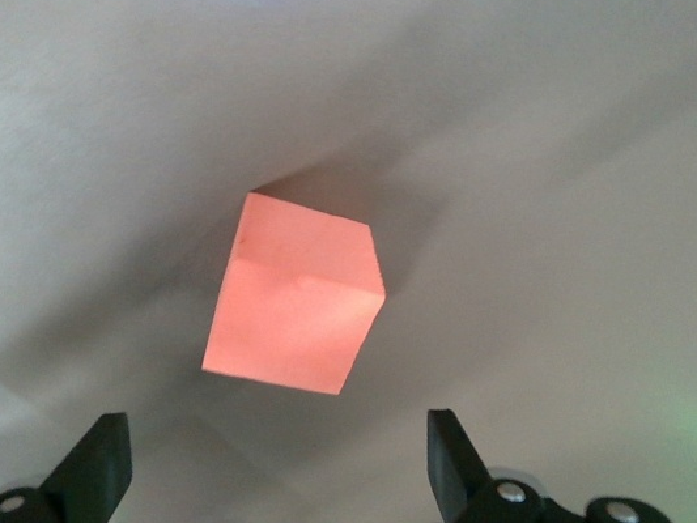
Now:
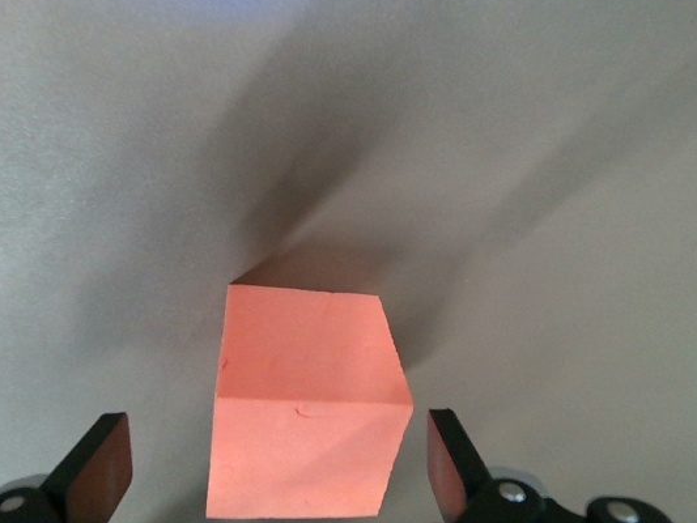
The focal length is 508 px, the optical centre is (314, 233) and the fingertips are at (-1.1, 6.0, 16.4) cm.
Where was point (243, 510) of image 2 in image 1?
[233, 367]
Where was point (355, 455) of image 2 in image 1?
[331, 333]
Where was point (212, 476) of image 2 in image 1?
[213, 330]
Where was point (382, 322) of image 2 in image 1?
[369, 242]
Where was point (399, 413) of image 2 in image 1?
[373, 301]
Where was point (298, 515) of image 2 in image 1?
[276, 381]
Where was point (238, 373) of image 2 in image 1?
[251, 248]
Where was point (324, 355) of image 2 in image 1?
[320, 251]
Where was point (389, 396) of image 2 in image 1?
[367, 286]
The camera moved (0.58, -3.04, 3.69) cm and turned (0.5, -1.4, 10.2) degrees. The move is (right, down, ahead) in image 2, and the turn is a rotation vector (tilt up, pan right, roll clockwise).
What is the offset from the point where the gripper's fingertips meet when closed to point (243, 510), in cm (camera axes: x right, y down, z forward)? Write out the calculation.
Match in image 1: (233, 367)
Lens distortion: small
Without the rotation = (233, 367) rotated by (-0.5, 1.4, -10.2) degrees = (271, 382)
Shift in y = 382 - 510 = -128 px
Pixels from centre = 382 - 233 = 149 px
Depth = (focal length * move down - pixels from centre * move ahead) / shift = (508 * (-3.04) - 149 * 3.69) / (-128) = (-1544.32 - 549.81) / (-128) = -2094.13 / (-128) = 16.4 cm
Right of the camera = (x - centre x) * depth / focal length = (243 - 314) * 16.4 / 508 = -2.3 cm
Down from the camera = (y - centre y) * depth / focal length = (510 - 233) * 16.4 / 508 = 8.9 cm
From the fingertips = (right, down, depth) - fingertips = (-2.3, 8.9, 16.4) - (-1.1, 6.0, 16.4) = (-1.2, 2.9, 0.0) cm
Between the fingers? no
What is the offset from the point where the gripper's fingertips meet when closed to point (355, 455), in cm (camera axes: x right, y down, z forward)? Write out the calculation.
Match in image 1: (331, 333)
Lens distortion: small
Without the rotation = (331, 333) rotated by (-0.5, 1.4, -10.2) degrees = (361, 332)
Shift in y = 332 - 455 = -123 px
Pixels from centre = 332 - 233 = 99 px
Depth = (focal length * move down - pixels from centre * move ahead) / shift = (508 * (-3.04) - 99 * 3.69) / (-123) = (-1544.32 - 365.31) / (-123) = -1909.63 / (-123) = 15.5 cm
Right of the camera = (x - centre x) * depth / focal length = (355 - 314) * 15.5 / 508 = 1.3 cm
Down from the camera = (y - centre y) * depth / focal length = (455 - 233) * 15.5 / 508 = 6.8 cm
From the fingertips = (right, down, depth) - fingertips = (1.3, 6.8, 15.5) - (-1.1, 6.0, 16.4) = (2.4, 0.8, -0.9) cm
Between the fingers? maybe
